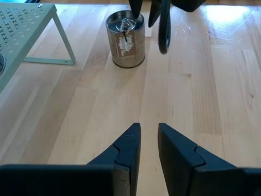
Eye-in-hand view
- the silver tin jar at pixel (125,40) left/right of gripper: left
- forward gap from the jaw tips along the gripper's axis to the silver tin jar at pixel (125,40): 24.1 centimeters
